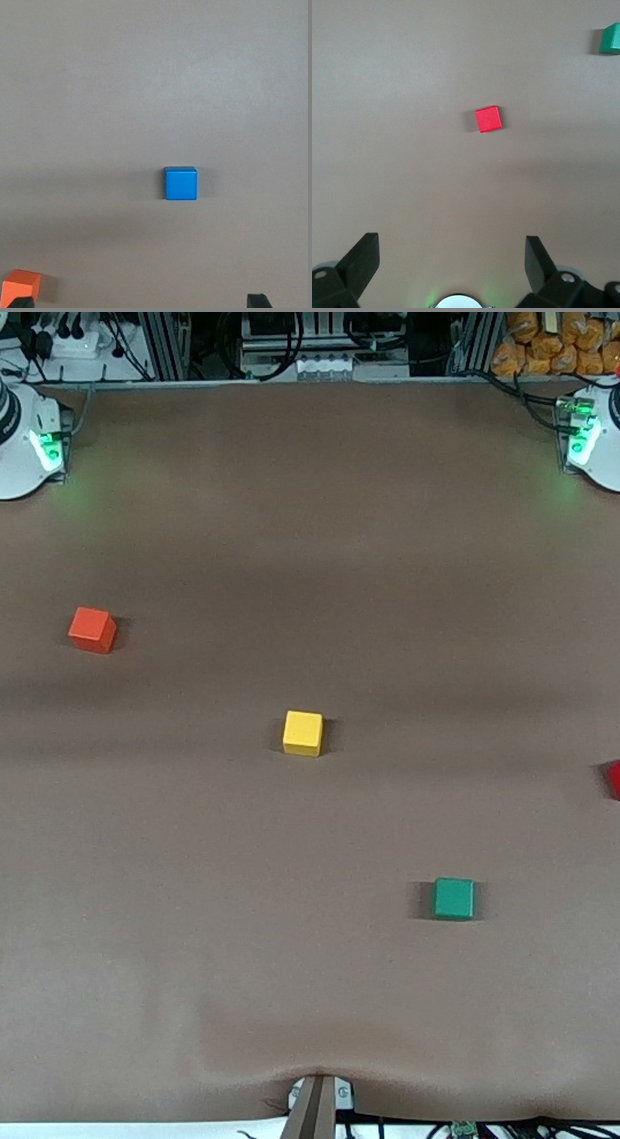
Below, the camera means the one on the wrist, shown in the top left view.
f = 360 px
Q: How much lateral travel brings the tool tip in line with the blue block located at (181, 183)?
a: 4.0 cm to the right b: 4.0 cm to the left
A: a
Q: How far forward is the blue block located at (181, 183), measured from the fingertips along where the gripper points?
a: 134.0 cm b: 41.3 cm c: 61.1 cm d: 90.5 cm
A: b
